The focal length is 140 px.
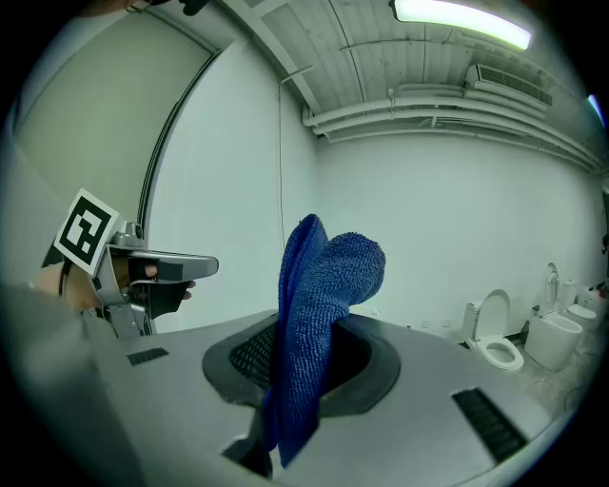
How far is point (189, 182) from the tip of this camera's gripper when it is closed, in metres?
0.633

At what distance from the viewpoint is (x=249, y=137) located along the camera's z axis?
0.717 m

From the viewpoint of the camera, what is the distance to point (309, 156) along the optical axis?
61.41 inches

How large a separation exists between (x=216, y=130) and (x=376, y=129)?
1748mm

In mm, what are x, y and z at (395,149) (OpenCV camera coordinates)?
(1041, -1056, 1335)

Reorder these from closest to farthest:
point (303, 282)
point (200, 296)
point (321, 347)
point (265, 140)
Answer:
point (321, 347) → point (303, 282) → point (200, 296) → point (265, 140)

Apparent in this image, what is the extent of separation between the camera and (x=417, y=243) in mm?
1235

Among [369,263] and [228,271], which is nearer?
[369,263]

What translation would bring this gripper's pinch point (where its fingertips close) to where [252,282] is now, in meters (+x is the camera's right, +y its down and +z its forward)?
(-0.295, 0.188, 0.676)

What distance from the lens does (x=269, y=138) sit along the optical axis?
88.3 centimetres

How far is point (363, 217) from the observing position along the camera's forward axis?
1491 millimetres

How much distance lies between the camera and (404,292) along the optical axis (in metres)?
1.263

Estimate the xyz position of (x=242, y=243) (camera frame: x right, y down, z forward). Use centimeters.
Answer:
(-33.0, 1.5, 71.8)

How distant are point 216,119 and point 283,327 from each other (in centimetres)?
87.8

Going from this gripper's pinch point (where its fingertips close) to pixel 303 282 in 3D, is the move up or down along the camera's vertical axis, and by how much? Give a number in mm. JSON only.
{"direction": "up", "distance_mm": 26}

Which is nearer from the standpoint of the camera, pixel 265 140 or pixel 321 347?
pixel 321 347

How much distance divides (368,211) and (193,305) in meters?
1.623

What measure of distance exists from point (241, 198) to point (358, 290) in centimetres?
76.3

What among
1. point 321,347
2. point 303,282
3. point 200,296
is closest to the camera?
point 321,347

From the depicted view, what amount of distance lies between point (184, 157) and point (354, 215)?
1514mm

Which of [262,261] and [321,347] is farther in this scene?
[262,261]

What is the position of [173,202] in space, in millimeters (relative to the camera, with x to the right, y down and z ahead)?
(-477, -142, 405)

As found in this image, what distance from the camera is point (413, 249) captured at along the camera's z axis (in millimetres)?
1249

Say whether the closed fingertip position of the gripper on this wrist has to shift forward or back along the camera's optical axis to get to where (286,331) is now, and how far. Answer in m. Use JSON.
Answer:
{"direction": "back", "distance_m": 0.026}

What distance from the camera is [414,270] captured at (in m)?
1.236

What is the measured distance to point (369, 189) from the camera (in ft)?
4.812

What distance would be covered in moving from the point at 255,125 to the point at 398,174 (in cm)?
145.4
